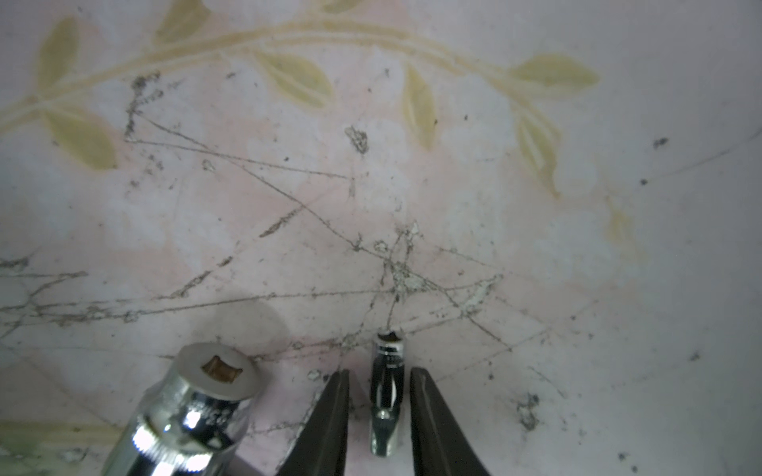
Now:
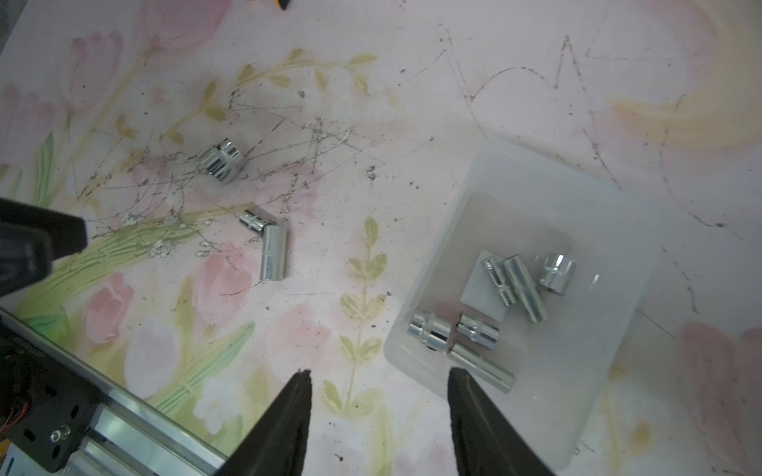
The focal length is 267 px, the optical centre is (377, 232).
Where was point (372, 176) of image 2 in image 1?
[528, 421]
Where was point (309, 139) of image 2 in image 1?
[372, 287]
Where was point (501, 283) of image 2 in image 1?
out of view
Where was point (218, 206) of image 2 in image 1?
[99, 421]
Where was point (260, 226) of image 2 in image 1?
out of view
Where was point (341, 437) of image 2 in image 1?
out of view
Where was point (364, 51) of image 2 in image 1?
[562, 49]
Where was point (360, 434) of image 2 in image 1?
out of view
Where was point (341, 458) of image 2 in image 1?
out of view
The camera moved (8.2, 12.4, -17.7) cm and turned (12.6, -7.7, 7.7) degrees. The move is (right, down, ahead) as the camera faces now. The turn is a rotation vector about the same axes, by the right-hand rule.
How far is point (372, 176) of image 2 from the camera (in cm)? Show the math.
Same point in image 1: (528, 421)
Lens distortion: small, but non-square pixels can throw off triangulation
Depth ≈ 25.1 cm
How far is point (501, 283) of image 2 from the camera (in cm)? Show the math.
Same point in image 1: out of view, so can't triangulate
Depth ≈ 21.9 cm
